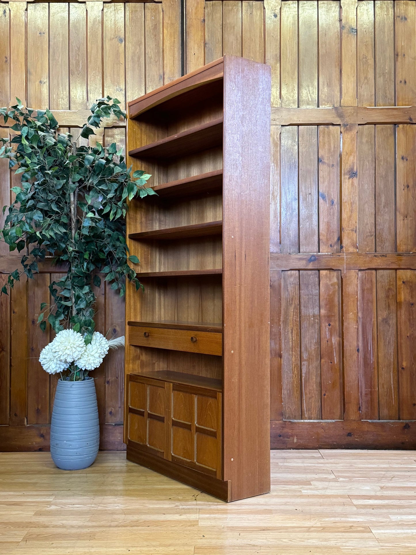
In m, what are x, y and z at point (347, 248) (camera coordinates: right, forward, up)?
(1.05, 3.57, 0.22)

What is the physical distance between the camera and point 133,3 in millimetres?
3621

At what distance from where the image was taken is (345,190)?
11.8 feet

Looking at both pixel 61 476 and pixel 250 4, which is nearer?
pixel 61 476

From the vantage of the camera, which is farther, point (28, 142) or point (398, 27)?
point (398, 27)

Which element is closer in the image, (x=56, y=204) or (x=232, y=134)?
(x=232, y=134)

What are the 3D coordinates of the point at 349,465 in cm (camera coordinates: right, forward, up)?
(95, 318, -127)

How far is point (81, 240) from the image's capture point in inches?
123

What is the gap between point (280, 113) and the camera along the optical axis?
359 centimetres

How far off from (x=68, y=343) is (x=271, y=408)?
5.17 feet

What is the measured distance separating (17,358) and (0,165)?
1472mm

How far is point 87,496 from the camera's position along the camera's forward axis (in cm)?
267

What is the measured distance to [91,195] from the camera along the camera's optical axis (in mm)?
3037

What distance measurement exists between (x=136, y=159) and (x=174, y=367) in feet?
5.07

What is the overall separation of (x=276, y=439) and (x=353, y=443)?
0.57 metres

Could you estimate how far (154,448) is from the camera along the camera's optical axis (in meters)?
3.09

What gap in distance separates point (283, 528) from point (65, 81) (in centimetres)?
336

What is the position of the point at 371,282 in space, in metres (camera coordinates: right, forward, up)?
(1.23, 3.57, -0.04)

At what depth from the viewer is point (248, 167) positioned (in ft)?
8.99

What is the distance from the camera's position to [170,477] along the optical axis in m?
2.97

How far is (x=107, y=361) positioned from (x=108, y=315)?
0.35 m
